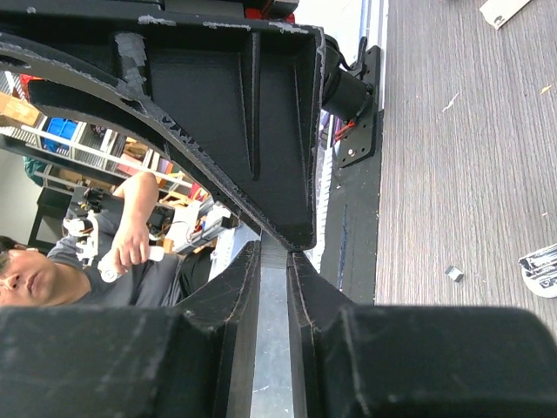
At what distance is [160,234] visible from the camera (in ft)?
3.740

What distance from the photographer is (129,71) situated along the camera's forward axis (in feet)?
0.328

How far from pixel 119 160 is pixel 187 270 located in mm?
2836

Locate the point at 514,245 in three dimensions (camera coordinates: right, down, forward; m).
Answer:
(0.189, 0.029, 0.272)

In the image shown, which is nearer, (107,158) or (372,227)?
(372,227)

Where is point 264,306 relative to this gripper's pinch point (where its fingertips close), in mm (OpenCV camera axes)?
(-25, 153, 444)

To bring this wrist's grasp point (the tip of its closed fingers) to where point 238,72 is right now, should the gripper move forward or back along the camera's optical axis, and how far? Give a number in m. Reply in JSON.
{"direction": "back", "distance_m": 0.029}

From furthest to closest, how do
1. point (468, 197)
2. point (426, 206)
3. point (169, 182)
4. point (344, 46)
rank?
point (169, 182) > point (344, 46) > point (426, 206) > point (468, 197)

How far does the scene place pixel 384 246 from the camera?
39.5cm

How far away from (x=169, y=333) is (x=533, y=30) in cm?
41.5

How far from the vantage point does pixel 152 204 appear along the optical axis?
3.175 ft

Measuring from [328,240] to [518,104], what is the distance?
27.2 centimetres

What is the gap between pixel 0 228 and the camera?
3.211 metres

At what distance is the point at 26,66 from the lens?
0.096m

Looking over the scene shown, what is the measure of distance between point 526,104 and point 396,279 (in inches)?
8.00

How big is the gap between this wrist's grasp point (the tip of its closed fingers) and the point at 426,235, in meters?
0.252

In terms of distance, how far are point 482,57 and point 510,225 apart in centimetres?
19.1

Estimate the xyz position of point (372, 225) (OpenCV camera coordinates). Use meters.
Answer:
(0.114, 0.020, 0.422)

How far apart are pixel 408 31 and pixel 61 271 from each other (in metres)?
0.987

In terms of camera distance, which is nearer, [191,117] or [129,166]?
[191,117]

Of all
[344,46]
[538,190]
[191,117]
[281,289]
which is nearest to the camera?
[191,117]

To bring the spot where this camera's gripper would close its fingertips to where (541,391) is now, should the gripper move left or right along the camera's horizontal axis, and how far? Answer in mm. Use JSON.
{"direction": "right", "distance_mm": 25}

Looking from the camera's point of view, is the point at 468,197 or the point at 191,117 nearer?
the point at 191,117

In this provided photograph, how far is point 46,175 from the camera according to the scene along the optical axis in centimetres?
346.9

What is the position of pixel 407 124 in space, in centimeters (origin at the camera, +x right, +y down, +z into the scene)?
(16.0, -10.5, 42.5)

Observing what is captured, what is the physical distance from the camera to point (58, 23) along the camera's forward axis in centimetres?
9.1

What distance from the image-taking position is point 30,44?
0.087 metres
